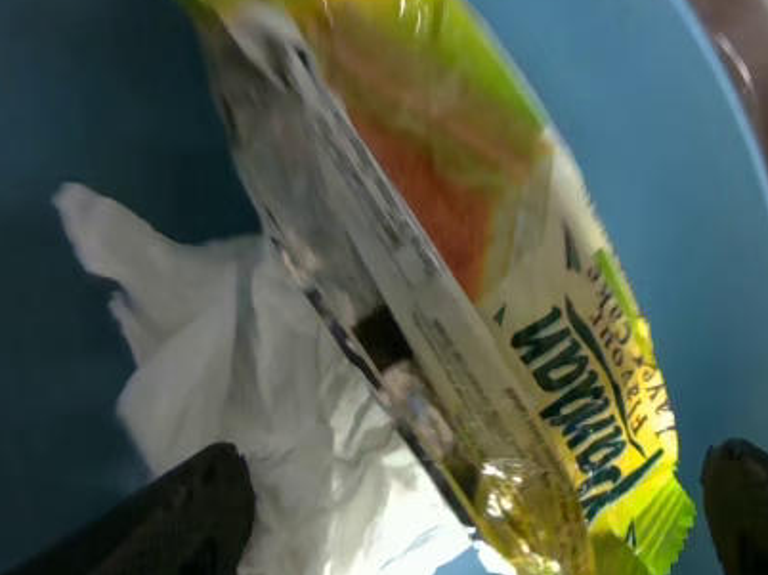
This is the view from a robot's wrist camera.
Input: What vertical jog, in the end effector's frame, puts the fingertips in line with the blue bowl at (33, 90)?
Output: Up 5.1 centimeters.
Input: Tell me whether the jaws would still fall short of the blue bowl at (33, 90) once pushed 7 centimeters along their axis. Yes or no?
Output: No.
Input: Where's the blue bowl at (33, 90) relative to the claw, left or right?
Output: Left.
